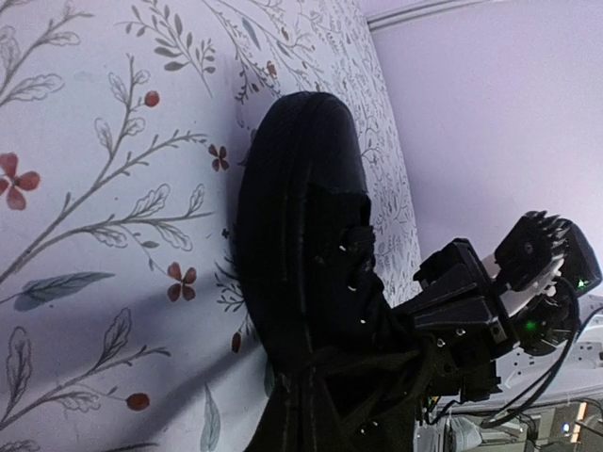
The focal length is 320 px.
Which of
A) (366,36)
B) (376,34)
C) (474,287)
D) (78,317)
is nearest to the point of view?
(78,317)

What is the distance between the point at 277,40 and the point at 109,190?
0.552 feet

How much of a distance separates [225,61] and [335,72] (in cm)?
20.1

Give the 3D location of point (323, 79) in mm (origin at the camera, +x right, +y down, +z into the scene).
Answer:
(22, -128, 269)

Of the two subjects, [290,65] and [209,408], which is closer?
[209,408]

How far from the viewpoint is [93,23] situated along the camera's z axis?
7.7cm

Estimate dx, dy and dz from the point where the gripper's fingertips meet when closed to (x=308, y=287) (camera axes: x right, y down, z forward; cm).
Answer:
(0.3, -2.8, 1.9)

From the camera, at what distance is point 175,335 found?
95mm

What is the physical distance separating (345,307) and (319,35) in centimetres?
27.7

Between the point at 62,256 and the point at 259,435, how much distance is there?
0.211 ft

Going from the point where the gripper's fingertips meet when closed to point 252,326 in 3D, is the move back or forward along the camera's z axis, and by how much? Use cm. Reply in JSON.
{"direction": "forward", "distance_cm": 3.8}

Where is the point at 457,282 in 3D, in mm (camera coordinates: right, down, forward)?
(111, 42, 204)

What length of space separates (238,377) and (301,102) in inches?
4.46

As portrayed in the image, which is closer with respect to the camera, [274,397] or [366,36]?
[274,397]

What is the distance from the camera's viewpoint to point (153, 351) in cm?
8.6

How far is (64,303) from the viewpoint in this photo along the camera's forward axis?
6.4cm

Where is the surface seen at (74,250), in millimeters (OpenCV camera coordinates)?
(-58, 7, 70)

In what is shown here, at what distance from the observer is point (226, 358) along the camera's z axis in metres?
0.113

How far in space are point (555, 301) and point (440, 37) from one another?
25.88 inches

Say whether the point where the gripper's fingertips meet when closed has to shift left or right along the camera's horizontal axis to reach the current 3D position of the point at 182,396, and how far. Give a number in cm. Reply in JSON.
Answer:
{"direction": "left", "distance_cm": 3.9}

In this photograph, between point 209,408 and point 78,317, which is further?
point 209,408

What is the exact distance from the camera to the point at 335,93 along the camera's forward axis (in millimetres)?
293

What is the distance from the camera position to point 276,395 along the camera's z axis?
0.076 metres

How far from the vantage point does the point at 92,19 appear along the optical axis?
76 mm

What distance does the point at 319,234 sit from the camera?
0.376 feet

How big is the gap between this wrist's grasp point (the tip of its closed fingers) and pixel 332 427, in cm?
3.2

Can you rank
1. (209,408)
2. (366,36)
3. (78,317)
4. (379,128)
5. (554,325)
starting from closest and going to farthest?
(78,317)
(209,408)
(554,325)
(379,128)
(366,36)
